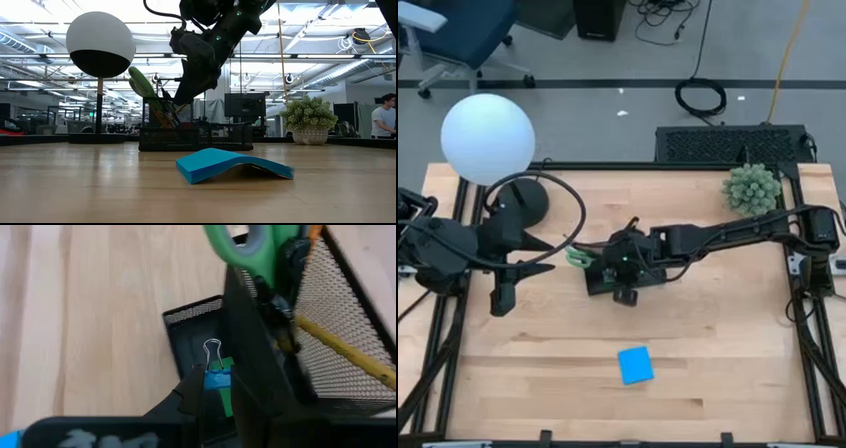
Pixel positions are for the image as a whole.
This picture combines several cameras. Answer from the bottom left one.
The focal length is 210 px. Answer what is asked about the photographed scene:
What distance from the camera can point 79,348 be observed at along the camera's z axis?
0.206m

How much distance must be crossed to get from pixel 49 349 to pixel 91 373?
0.172 ft

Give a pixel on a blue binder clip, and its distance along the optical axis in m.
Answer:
[215,379], 0.104 m

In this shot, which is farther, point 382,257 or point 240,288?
point 382,257

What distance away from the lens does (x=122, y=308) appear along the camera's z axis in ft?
0.708

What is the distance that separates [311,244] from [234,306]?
0.220 ft

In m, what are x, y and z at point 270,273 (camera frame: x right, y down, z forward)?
(0.036, -0.031, 0.103)

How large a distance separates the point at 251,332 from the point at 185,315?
7.2 cm

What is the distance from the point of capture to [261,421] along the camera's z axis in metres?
0.064

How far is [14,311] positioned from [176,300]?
17.6 cm

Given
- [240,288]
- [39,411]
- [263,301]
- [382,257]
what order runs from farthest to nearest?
[382,257] → [39,411] → [240,288] → [263,301]

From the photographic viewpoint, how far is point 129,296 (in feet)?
0.720

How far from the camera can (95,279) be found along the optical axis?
0.226 meters

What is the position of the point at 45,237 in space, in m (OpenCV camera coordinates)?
(-0.183, -0.118, 0.245)

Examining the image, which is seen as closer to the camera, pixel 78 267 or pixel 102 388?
pixel 102 388

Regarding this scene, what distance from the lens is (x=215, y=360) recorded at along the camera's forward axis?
193 mm

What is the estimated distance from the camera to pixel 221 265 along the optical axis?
0.224 metres

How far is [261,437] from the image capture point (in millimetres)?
64
